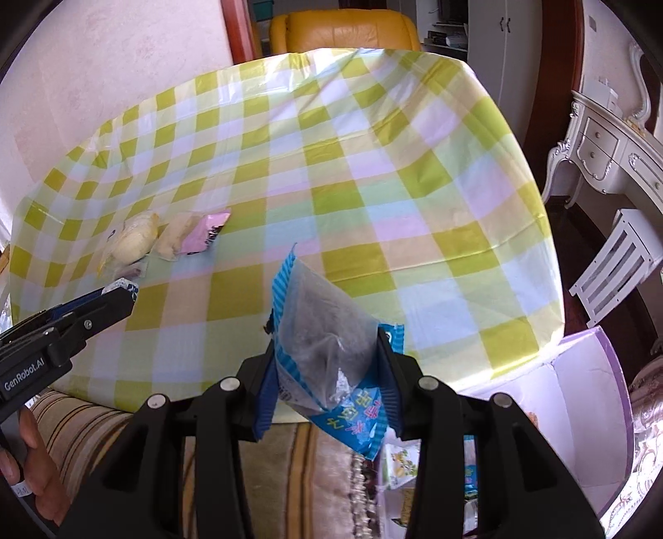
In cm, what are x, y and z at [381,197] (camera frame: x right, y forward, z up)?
(5.8, 27.9, 8.7)

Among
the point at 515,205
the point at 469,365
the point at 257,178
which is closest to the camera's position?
the point at 469,365

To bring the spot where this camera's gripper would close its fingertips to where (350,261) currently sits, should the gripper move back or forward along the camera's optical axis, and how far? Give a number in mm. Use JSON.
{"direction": "forward", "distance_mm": 100}

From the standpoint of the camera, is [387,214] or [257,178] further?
[257,178]

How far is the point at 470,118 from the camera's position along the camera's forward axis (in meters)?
0.221

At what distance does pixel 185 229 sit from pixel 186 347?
145 mm

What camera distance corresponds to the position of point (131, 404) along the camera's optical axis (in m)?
0.156

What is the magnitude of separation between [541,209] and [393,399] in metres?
0.231

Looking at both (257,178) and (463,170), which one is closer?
(463,170)

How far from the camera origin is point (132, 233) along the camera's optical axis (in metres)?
0.233

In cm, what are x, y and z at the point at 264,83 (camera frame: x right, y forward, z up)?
(-14.4, 43.1, 41.2)

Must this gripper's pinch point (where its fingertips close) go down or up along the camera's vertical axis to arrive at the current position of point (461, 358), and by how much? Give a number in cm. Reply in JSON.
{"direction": "down", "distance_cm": 2.7}

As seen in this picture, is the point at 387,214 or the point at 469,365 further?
the point at 387,214

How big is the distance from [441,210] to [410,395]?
230 mm

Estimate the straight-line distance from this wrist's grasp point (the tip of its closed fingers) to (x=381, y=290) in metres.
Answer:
0.092

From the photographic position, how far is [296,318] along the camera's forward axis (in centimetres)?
9.4

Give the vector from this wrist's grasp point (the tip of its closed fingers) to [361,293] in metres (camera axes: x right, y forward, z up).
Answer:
(0.024, 0.079, 0.020)

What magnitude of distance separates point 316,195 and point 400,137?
147mm

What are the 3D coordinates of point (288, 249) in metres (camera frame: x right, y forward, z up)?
(-0.041, 0.246, 0.023)

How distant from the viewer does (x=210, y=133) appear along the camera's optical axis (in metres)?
0.428

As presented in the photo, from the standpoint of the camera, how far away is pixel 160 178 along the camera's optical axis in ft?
1.301

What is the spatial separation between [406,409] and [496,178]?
0.807 ft

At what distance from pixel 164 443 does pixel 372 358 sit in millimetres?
84

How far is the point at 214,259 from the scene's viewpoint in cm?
24.9

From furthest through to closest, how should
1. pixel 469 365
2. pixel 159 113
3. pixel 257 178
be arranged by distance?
1. pixel 159 113
2. pixel 257 178
3. pixel 469 365

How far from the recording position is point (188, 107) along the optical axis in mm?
426

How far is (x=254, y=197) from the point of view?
12.15 inches
